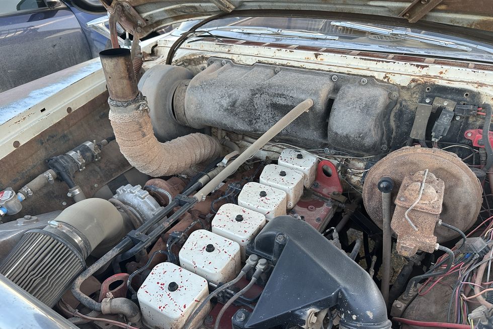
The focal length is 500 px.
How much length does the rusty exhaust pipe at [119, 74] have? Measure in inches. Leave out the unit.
4.8

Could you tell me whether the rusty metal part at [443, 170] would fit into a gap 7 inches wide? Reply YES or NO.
NO

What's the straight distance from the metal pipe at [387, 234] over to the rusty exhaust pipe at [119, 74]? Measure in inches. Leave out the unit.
27.5

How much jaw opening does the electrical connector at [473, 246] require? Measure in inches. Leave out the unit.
1.3

